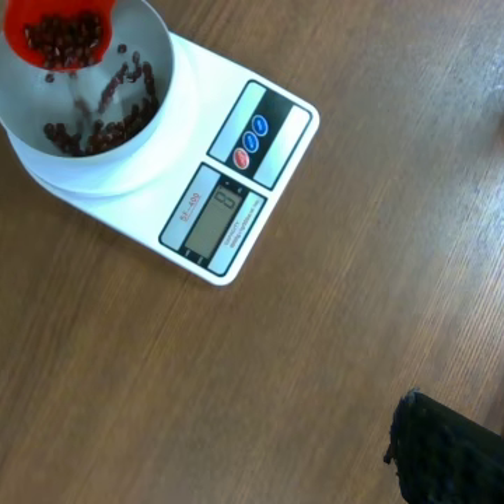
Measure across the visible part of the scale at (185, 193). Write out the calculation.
Physical size ~ 15.4 cm
Edges: (109, 226), (208, 50)
Size in pixels = sqrt((208 - 109)**2 + (226 - 50)**2) = 202 px
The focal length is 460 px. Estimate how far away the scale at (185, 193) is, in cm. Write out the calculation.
Distance = focal length * physical size / size in pixels = 460 * 15.4 / 202 = 35.1 cm
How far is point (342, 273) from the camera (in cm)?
33.9
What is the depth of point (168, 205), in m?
0.33
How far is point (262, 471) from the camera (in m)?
0.32
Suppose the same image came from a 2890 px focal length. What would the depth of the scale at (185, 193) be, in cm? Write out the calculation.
Distance = focal length * physical size / size in pixels = 2890 * 15.4 / 202 = 220.3 cm
